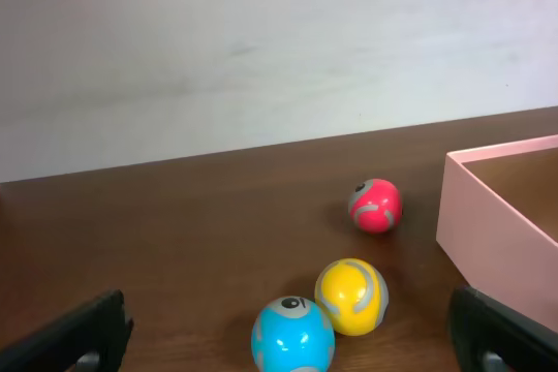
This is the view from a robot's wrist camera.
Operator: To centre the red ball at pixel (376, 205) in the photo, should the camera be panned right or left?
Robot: Right.
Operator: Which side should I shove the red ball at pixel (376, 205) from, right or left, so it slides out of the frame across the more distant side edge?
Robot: Right.
